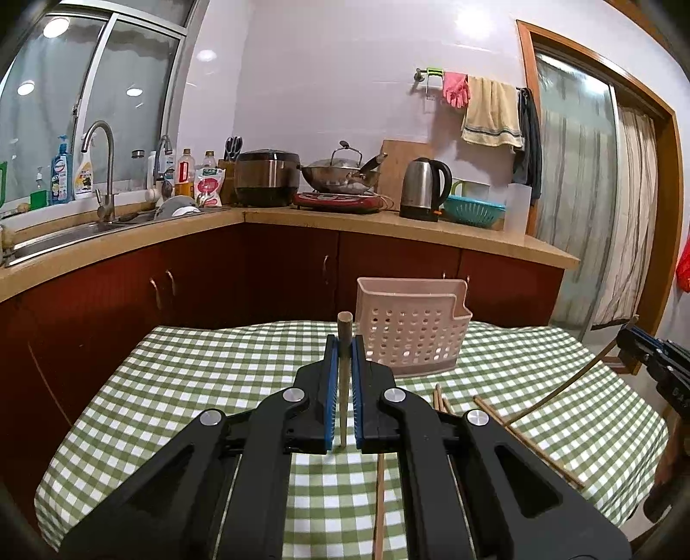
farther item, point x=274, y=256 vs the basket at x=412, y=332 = Point x=274, y=256.
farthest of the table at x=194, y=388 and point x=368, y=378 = The table at x=194, y=388.
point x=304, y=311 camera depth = 92.0 centimeters.
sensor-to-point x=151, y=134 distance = 99.0 centimeters.
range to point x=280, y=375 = 38.3 centimeters.
